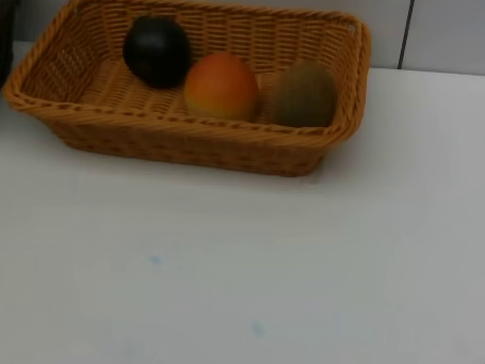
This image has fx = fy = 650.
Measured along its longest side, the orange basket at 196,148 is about 11.7 in.
